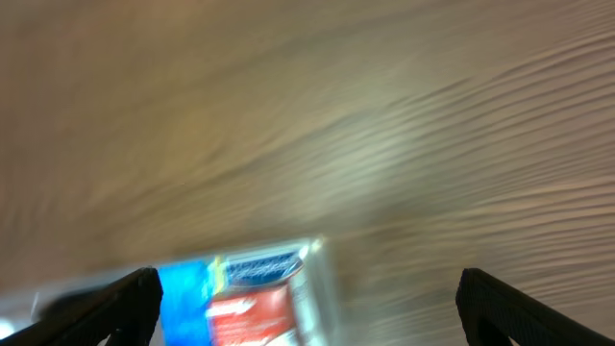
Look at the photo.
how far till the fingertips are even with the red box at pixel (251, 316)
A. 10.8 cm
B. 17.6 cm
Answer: A
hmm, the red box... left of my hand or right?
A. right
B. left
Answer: B
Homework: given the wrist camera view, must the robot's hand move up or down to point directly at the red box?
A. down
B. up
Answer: A
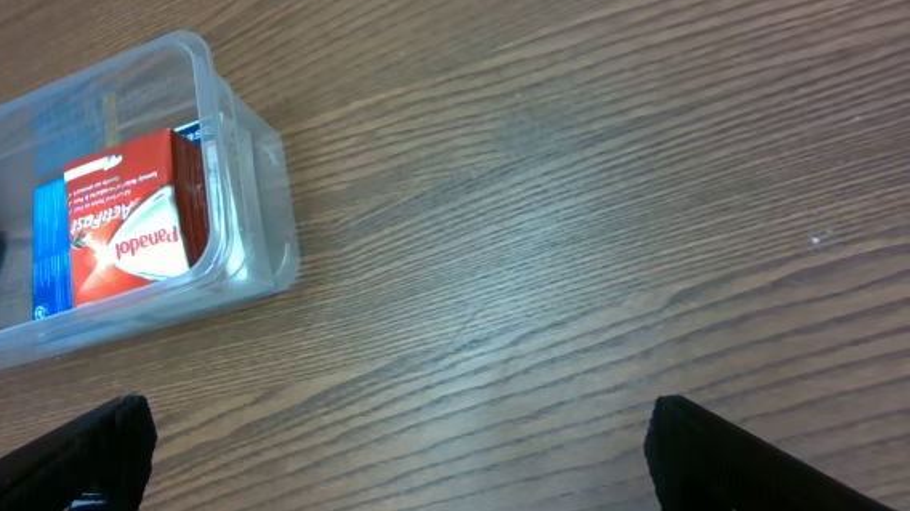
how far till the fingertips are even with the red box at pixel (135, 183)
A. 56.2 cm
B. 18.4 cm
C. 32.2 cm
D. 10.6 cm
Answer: B
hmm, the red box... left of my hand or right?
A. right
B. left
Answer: B
